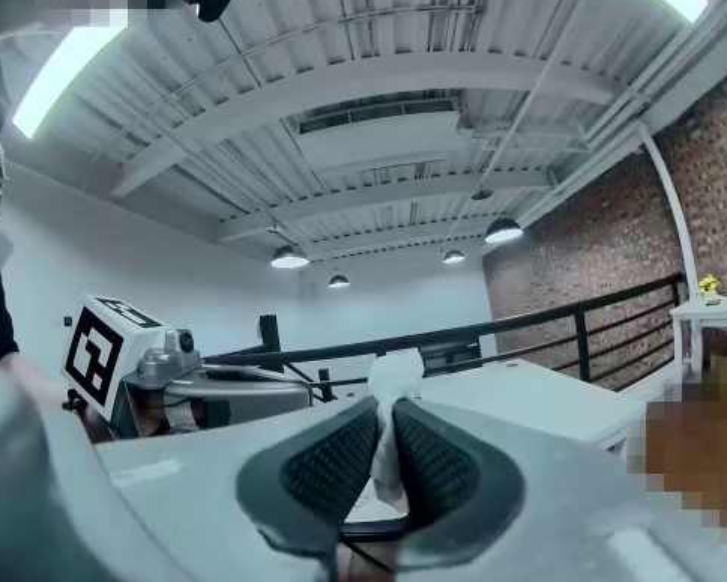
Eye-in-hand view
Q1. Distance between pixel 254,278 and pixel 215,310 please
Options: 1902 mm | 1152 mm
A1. 1152 mm

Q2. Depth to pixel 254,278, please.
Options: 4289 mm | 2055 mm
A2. 4289 mm

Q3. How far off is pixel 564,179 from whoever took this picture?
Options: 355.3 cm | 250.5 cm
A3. 250.5 cm

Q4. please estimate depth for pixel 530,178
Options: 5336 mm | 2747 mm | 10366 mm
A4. 2747 mm

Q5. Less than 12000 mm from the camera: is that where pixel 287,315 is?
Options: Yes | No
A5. Yes

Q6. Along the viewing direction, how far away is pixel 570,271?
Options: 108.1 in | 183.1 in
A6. 108.1 in

